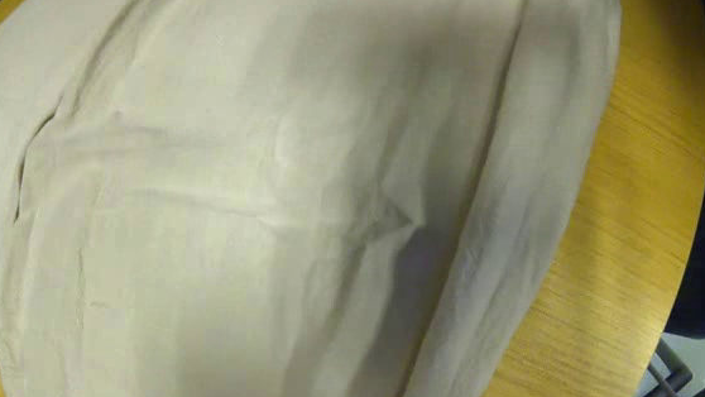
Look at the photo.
Measured from the camera, is pixel <106, 72> farther than pixel <379, 144>? Answer: Yes.
Work out how far pixel <379, 144> is from pixel <571, 387>. Answer: Approximately 118mm.
Which object, pixel <499, 53> or pixel <571, 387>, has more distance to the camera? Answer: Pixel <499, 53>.
